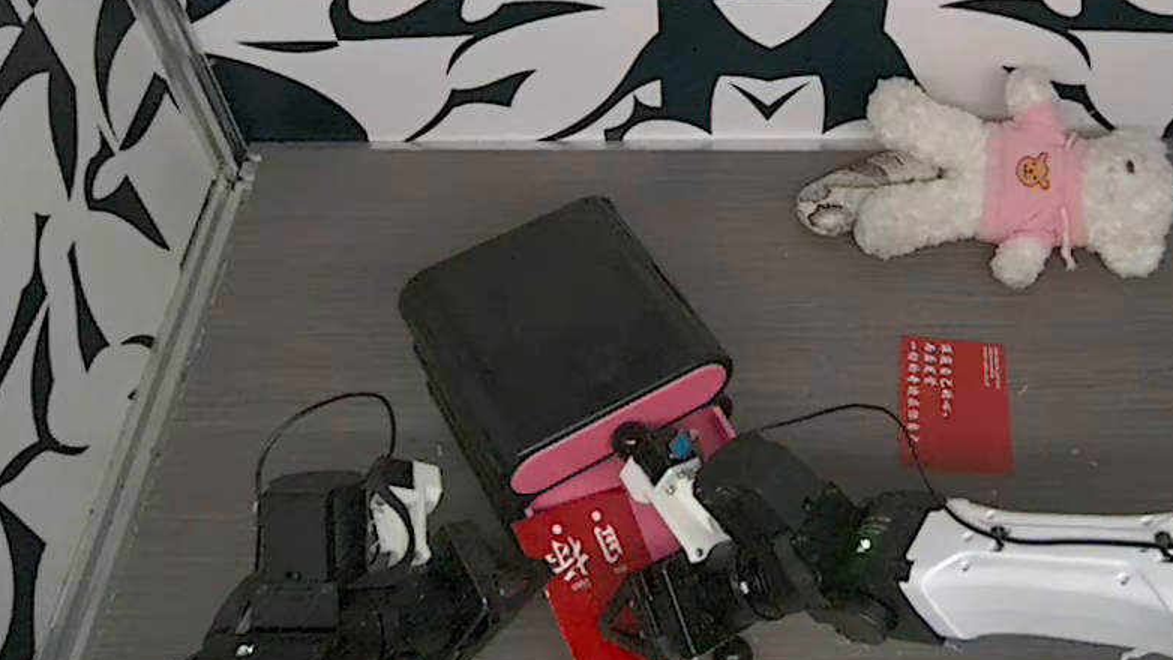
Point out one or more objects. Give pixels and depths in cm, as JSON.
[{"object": "white teddy bear pink shirt", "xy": [1043, 182], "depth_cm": 109.3}]
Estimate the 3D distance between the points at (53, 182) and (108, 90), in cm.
11.9
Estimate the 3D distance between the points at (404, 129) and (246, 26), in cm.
19.3
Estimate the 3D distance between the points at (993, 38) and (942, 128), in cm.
12.5
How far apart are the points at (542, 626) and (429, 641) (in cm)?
11.0
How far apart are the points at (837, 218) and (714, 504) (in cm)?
49.7
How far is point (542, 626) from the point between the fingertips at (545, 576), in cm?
3.5
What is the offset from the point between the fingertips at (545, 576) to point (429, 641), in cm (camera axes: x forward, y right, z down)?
-10.7, -5.7, 1.1
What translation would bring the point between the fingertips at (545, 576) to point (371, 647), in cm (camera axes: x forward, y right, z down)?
-14.0, -8.4, 0.4
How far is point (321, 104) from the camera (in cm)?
122.9
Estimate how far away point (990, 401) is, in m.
1.033
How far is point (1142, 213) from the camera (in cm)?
107.8
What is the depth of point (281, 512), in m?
0.650
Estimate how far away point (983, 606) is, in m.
0.597
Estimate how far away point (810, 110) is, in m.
1.239
